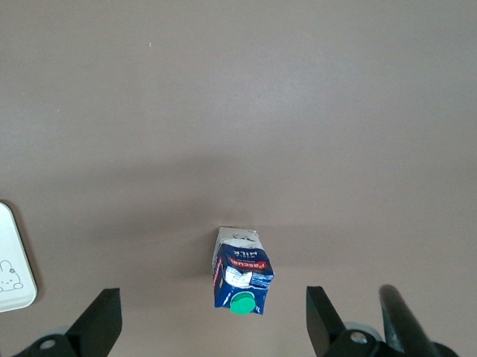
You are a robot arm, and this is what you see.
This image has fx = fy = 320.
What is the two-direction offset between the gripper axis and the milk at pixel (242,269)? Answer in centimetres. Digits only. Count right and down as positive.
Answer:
[2.4, 9.4]
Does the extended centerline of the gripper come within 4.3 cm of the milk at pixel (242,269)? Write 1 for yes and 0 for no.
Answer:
0
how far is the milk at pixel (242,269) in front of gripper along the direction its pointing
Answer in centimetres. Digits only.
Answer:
25.2
